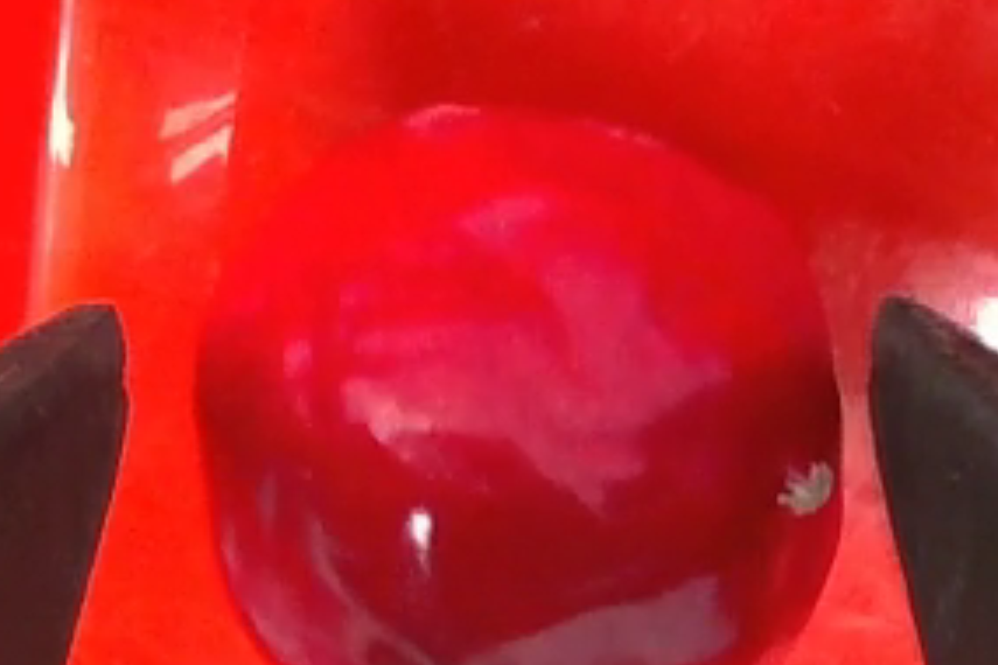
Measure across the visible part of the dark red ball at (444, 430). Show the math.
Real span ≈ 7.1 cm
Endpoints: (201, 430), (838, 430)
Span in pixels = 838 - 201 = 637 px
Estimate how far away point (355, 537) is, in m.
0.14
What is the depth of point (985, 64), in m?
0.18
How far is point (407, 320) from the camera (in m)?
0.14
